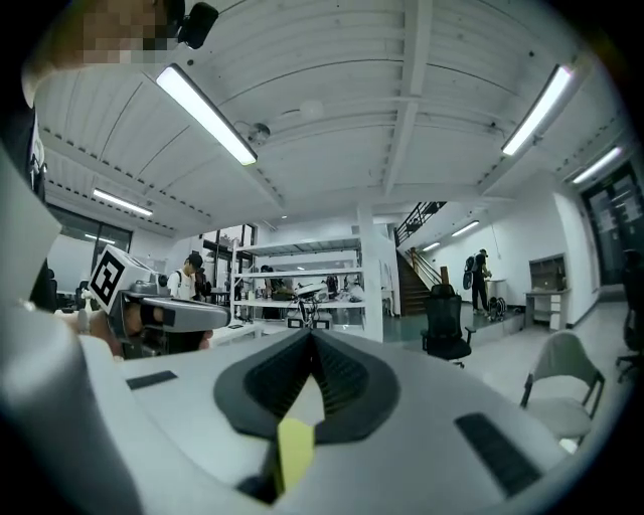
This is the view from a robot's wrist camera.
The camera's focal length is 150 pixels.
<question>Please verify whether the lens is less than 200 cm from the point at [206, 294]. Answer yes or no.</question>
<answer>No.</answer>
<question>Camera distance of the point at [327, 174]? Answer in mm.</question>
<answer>2106 mm.</answer>
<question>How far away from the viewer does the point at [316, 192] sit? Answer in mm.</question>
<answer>2564 mm.</answer>
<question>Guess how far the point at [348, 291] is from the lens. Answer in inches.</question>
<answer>77.0 in.</answer>
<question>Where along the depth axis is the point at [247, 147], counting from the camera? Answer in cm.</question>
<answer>118.8 cm.</answer>
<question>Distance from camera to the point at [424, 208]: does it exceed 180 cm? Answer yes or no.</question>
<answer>Yes.</answer>
